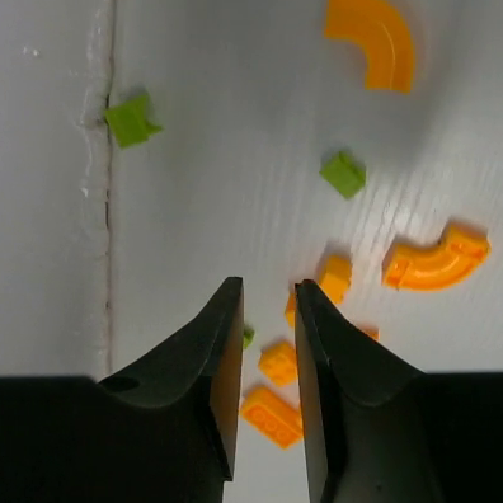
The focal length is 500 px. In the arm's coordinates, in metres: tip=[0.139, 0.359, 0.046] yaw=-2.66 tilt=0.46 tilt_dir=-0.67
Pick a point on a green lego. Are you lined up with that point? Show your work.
Green lego: pixel (128, 122)
Going straight down, the gripper lands at: (300, 205)
Offset right in the image ≈ -0.065 m
Offset up in the image ≈ 0.035 m
Image right, in the arm's axes = (cos(yaw), sin(yaw)) = (cos(-2.66), sin(-2.66)) = (-0.886, -0.463)
Image up, in the arm's axes = (-sin(yaw), cos(yaw)) = (0.463, -0.886)
Move = offset right × image right + offset up × image up = -0.065 × (-0.886, -0.463) + 0.035 × (0.463, -0.886) = (0.074, -0.001) m
New position = tip + move = (0.139, 0.359) + (0.074, -0.001) = (0.213, 0.358) m
Length of the move = √(0.074² + (-0.001)²) = 0.074 m
Lined up (within 0.02 m)? 0.074 ≥ 0.02, so no
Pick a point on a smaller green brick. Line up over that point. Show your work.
Smaller green brick: pixel (342, 170)
Going straight down, the gripper lands at: (300, 205)
Offset right in the image ≈ 0.016 m
Offset up in the image ≈ 0.018 m
Image right, in the arm's axes = (cos(yaw), sin(yaw)) = (cos(-2.66), sin(-2.66)) = (-0.886, -0.463)
Image up, in the arm's axes = (-sin(yaw), cos(yaw)) = (0.463, -0.886)
Move = offset right × image right + offset up × image up = 0.016 × (-0.886, -0.463) + 0.018 × (0.463, -0.886) = (-0.006, -0.023) m
New position = tip + move = (0.139, 0.359) + (-0.006, -0.023) = (0.133, 0.336) m
Length of the move = √((-0.006)² + (-0.023)²) = 0.024 m
Lined up before moving (within 0.02 m)? 0.024 ≥ 0.02, so no
